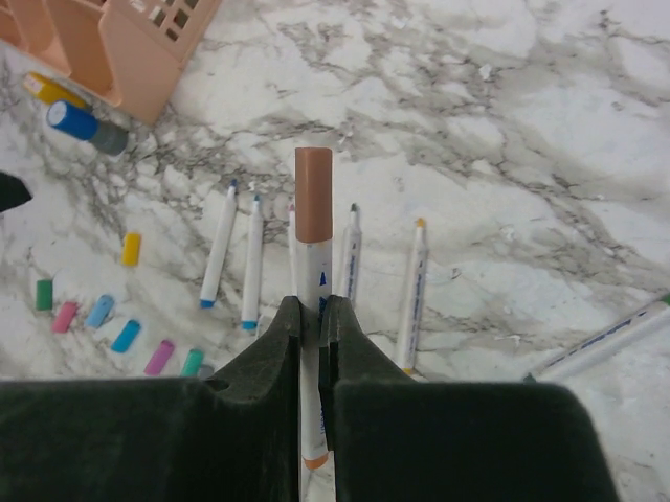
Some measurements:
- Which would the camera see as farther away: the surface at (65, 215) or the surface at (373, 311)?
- The surface at (65, 215).
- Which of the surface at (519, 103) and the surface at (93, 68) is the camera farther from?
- The surface at (93, 68).
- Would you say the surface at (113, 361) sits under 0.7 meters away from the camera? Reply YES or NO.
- YES.
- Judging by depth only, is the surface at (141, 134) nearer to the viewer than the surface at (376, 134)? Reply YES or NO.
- NO.
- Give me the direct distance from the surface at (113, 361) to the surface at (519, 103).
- 0.406 meters.
